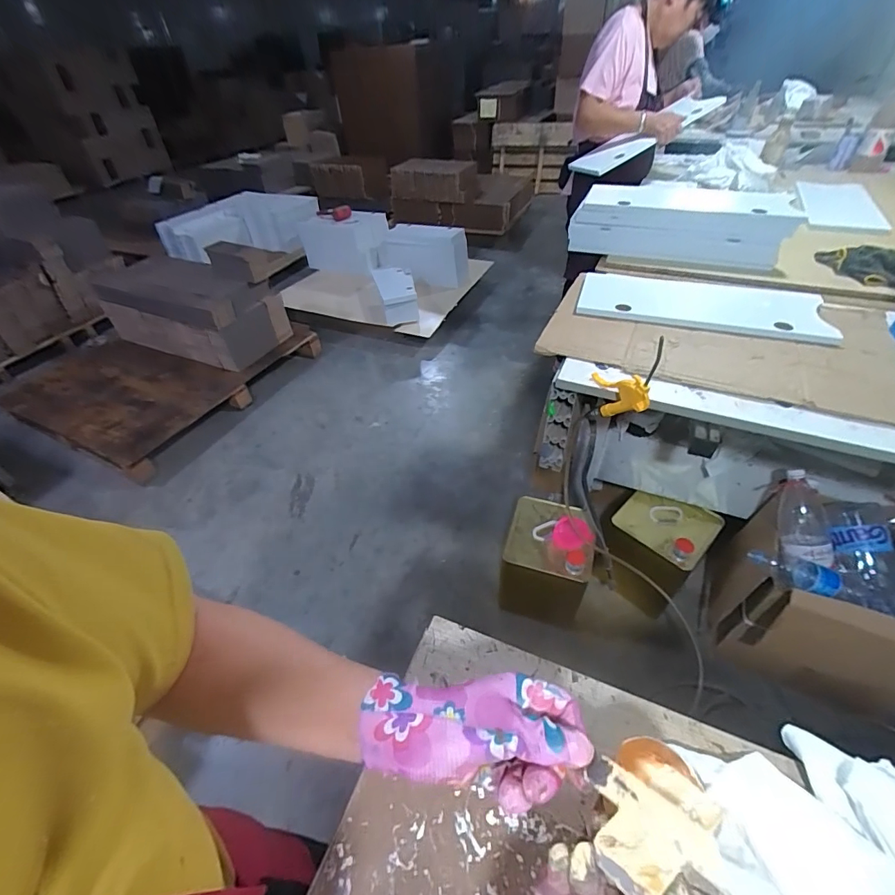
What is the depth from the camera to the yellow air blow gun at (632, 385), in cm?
69.2
